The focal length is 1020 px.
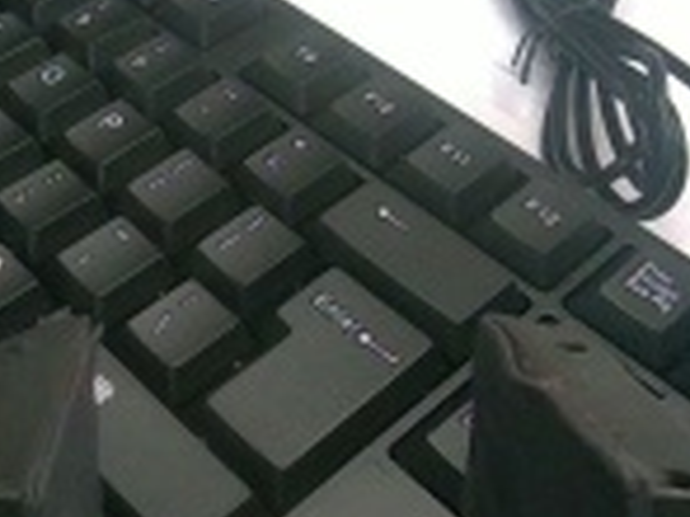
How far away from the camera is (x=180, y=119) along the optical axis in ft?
0.62

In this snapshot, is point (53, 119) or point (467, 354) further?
point (53, 119)

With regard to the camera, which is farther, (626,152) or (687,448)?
(626,152)

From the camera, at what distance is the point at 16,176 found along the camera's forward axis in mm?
180

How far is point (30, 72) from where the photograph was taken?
7.70 inches

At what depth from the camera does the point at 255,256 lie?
0.17 meters

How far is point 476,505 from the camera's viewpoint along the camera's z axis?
0.10 metres

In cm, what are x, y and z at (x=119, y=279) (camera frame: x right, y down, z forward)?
(-3.7, 0.3, 16.3)

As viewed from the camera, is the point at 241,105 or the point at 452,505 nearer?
the point at 452,505

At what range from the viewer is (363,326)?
16.2 cm

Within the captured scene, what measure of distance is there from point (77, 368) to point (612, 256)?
0.366ft

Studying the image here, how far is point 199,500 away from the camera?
5.51 inches

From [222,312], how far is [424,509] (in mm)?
43

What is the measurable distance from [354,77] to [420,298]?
0.06 m

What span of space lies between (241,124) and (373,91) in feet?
0.09

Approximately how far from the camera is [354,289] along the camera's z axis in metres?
0.17

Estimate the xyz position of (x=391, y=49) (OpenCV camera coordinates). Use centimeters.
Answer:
(1.0, -4.8, 24.6)
